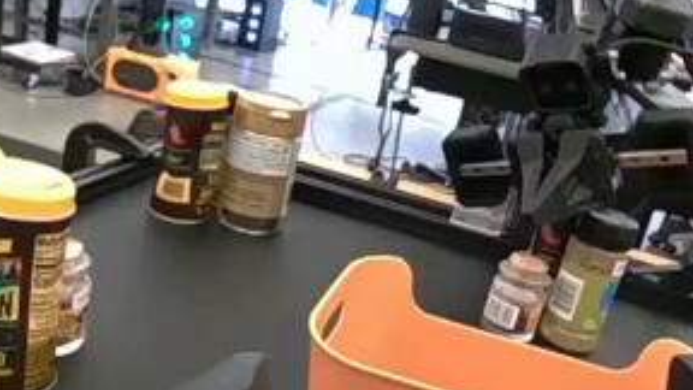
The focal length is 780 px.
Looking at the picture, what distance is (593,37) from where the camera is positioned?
53.2 cm

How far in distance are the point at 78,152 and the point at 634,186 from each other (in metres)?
0.49

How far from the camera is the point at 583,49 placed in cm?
53.0

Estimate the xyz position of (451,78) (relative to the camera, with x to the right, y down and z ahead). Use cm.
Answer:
(15.1, -16.4, 112.6)

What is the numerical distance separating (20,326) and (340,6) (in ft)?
16.14

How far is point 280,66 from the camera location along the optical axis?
5.08 meters

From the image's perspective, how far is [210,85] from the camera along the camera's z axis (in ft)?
2.16

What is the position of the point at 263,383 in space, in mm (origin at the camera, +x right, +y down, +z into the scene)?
(-11, 25, 102)

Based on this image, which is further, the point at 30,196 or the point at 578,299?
the point at 578,299

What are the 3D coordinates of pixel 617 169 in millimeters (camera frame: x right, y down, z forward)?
(189, -17, 537)

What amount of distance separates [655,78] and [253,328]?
34.4 centimetres

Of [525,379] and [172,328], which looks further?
[172,328]

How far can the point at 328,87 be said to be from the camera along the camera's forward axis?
16.020 feet

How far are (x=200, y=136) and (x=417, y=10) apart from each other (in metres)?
0.61

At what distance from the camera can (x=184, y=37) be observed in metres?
4.99

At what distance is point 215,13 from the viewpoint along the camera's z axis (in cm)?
510.3

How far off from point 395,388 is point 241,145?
365 mm

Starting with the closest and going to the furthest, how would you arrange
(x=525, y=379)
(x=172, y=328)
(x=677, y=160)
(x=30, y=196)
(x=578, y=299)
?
(x=30, y=196) < (x=525, y=379) < (x=172, y=328) < (x=677, y=160) < (x=578, y=299)

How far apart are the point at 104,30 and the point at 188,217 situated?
4.30m

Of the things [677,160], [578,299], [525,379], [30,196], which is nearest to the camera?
[30,196]

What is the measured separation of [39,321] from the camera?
1.233 ft

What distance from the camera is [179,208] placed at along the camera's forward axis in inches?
25.43
